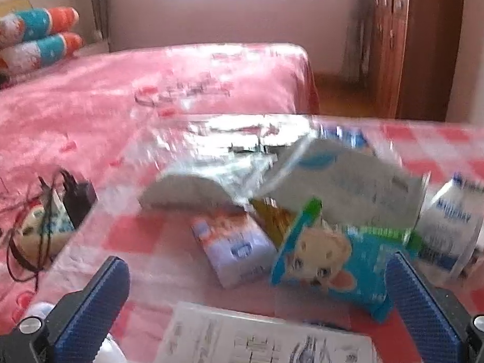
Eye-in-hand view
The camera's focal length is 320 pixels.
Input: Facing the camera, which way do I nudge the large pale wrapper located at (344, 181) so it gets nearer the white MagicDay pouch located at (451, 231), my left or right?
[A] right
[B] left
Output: B
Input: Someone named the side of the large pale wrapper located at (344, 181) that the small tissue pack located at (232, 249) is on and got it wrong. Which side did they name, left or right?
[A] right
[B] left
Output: A
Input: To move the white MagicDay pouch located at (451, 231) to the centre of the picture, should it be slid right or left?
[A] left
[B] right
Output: A
